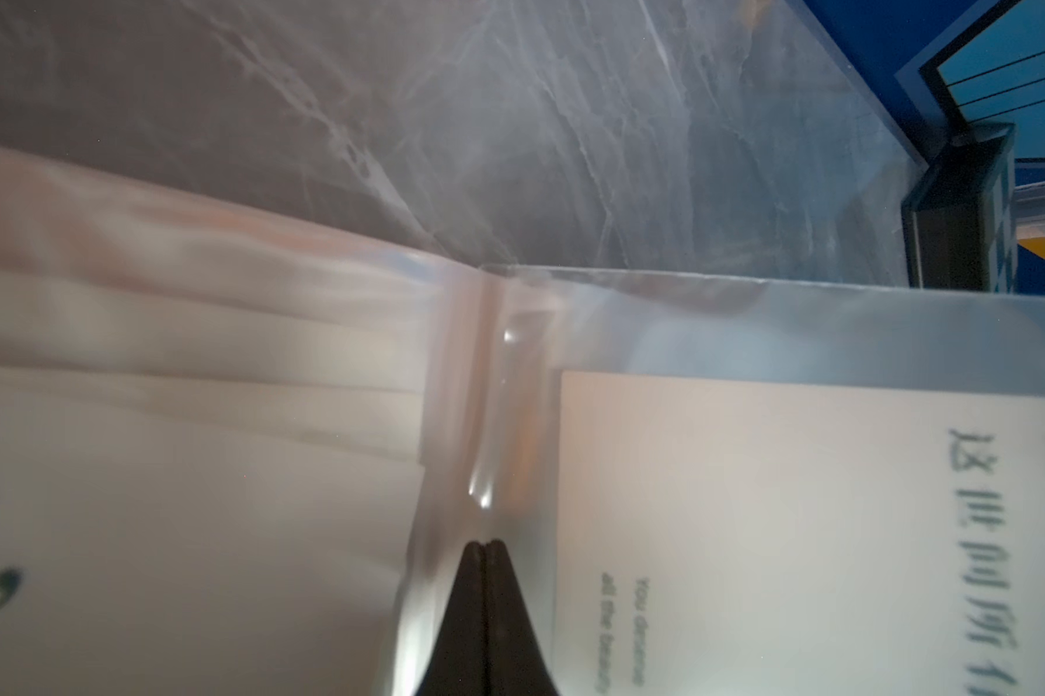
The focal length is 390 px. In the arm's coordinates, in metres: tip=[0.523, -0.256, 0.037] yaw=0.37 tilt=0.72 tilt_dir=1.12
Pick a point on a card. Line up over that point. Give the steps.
Card: at (256, 558)
Spot straight below the gripper: (466, 542)
Offset right in the picture ≈ -0.048 m
Offset up in the picture ≈ 0.008 m, ignoring height (the point only appears below the landing spot because of the viewpoint)
Picture right, in the arm's axes = (cos(yaw), sin(yaw)) = (cos(0.37), sin(0.37)) = (0.932, 0.362)
Picture up, in the arm's axes = (-sin(yaw), cos(yaw)) = (-0.362, 0.932)
Move = offset right × picture right + offset up × picture up = -0.048 × (0.932, 0.362) + 0.008 × (-0.362, 0.932) = (-0.048, -0.010) m
Target = tip + move = (0.523, -0.256) + (-0.048, -0.010) = (0.475, -0.266) m
Length of the move = √((-0.048)² + (-0.010)²) = 0.049 m
Lined up already (within 0.02 m)? 0.049 ≥ 0.02, so no
